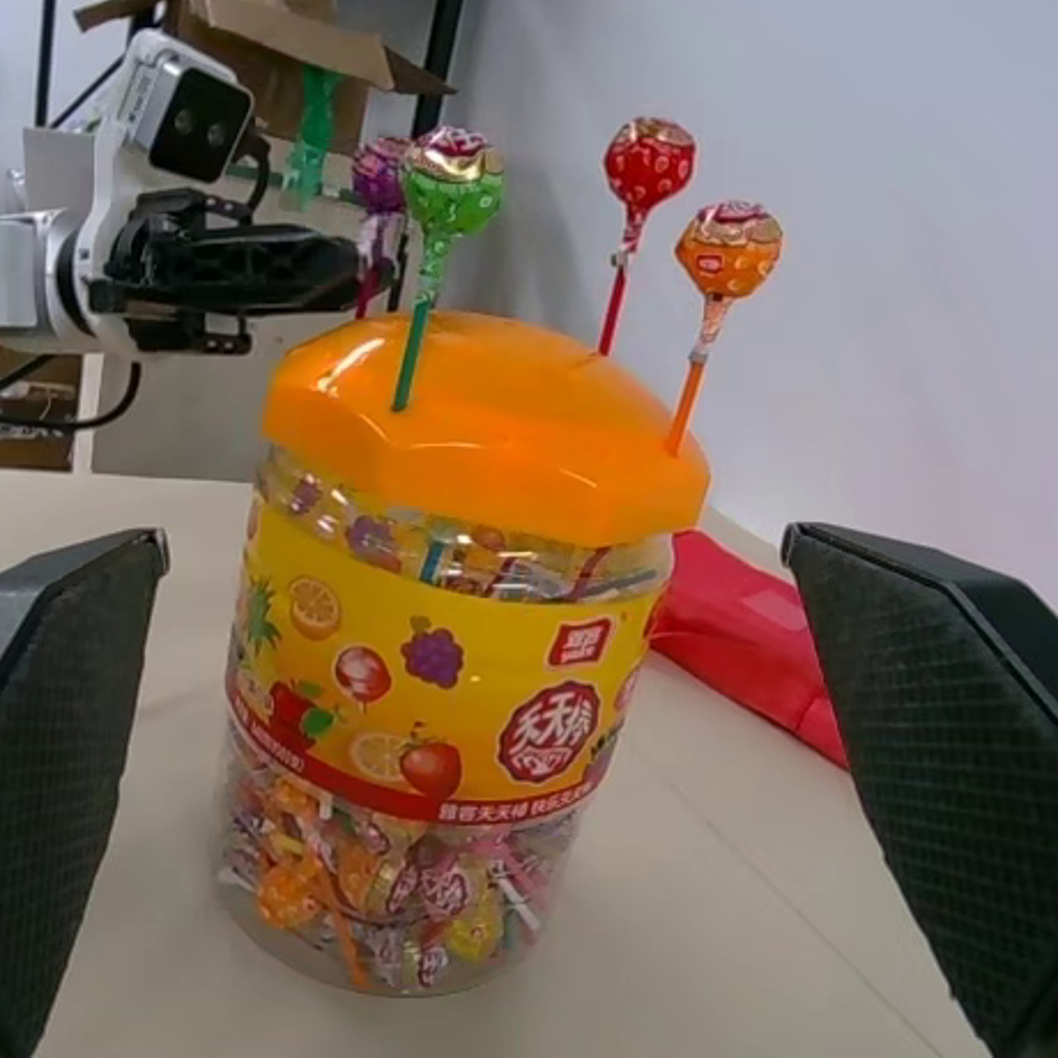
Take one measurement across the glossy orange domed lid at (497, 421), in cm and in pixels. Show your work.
Actual size ≈ 13.3 cm
Edges: (277, 373), (706, 468)
Size in the image = √((706 − 277)² + (468 − 373)²) = 439 px
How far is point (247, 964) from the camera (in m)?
0.300
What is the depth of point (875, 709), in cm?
8.5
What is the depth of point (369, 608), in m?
0.254
